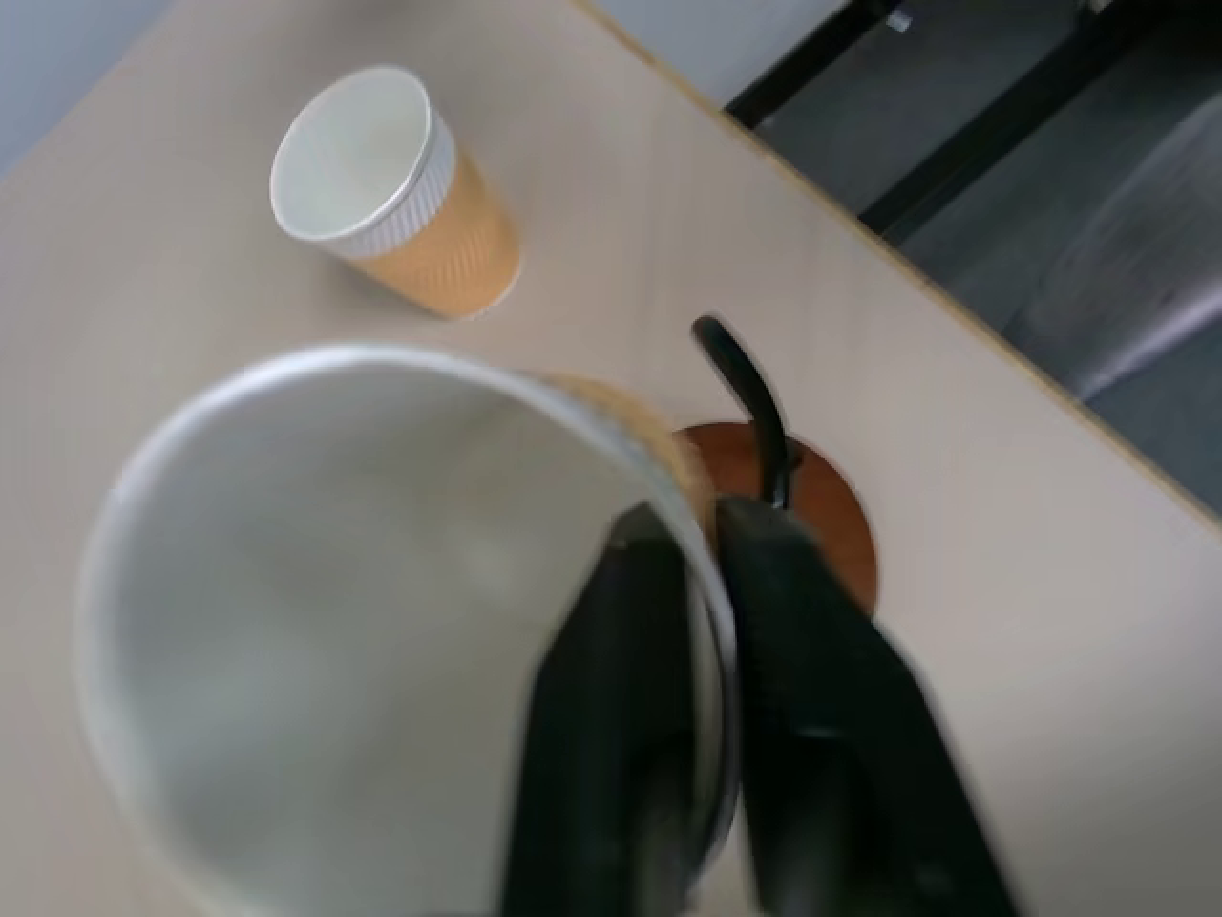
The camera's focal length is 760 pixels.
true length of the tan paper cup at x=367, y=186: 101 mm
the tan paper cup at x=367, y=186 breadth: 64 mm
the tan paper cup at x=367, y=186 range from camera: 286 mm
